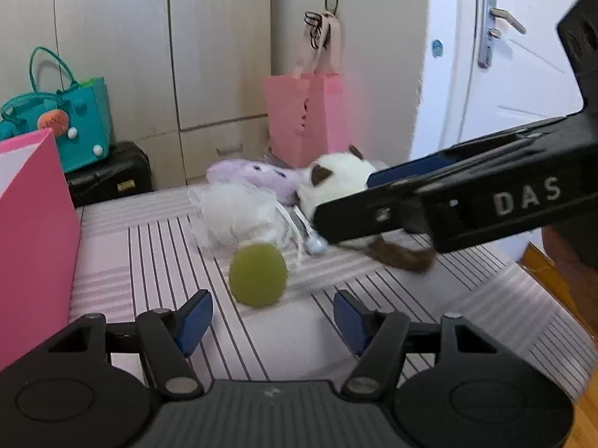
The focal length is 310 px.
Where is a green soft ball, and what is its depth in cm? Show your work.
Position in the image: (258, 269)
Edges: (229, 275), (286, 275)
Apparent size = 286 − 229 = 57 px
Physical size ≈ 3.8 cm
Depth = focal length × physical size / apparent size = 310 × 3.8 / 57 = 20.7 cm
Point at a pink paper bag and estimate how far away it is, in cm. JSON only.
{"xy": [304, 103], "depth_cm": 75.8}
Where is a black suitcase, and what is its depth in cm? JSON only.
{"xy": [124, 174], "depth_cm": 73.6}
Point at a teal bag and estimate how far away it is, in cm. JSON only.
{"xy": [83, 144], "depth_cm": 66.2}
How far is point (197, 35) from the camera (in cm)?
82.3
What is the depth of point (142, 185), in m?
0.782
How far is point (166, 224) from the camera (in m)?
0.291
